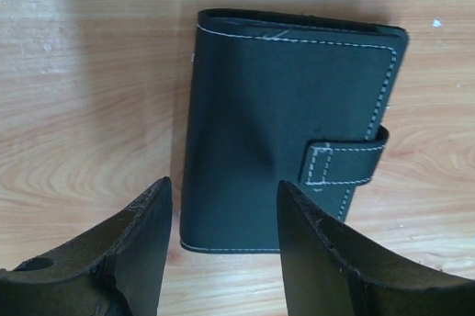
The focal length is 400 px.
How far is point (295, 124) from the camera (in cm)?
14.5
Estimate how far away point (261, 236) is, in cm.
17.3
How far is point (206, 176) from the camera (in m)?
0.153
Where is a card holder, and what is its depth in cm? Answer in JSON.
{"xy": [294, 73], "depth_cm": 13.4}
